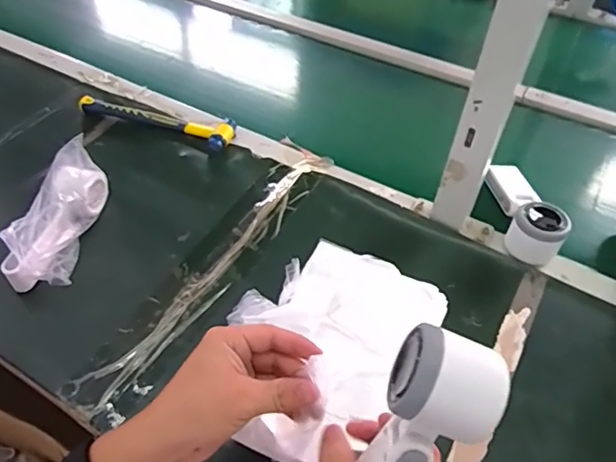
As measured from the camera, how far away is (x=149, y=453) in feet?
1.160

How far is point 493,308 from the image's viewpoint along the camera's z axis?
58.5 cm

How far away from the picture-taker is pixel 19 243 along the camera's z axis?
556 mm

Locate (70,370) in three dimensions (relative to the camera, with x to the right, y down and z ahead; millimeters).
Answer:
(-238, 140, 519)

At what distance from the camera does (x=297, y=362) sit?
401 millimetres

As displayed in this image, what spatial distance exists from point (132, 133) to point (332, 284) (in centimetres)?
41.3

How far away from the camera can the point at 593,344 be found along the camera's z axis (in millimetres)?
572

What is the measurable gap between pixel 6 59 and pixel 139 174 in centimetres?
41.6

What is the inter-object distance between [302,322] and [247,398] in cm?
13.2

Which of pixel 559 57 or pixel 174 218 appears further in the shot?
pixel 559 57

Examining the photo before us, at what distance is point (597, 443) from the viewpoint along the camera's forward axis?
0.498m

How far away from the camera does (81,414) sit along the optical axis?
48.8 centimetres

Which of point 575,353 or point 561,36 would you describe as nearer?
point 575,353

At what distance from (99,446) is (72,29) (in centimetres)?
118.6

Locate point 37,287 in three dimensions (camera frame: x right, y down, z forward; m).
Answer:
(-0.305, 0.063, 0.583)

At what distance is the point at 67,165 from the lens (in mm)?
610

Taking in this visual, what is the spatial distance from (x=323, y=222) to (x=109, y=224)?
0.266 metres

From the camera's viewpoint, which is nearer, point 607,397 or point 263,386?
point 263,386

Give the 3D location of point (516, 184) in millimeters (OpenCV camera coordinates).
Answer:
(260, -58, 677)

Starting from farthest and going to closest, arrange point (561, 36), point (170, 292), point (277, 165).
point (561, 36) > point (277, 165) > point (170, 292)

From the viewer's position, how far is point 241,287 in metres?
0.582

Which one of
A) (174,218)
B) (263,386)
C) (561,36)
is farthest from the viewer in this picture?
(561,36)

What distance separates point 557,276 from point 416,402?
1.310 ft
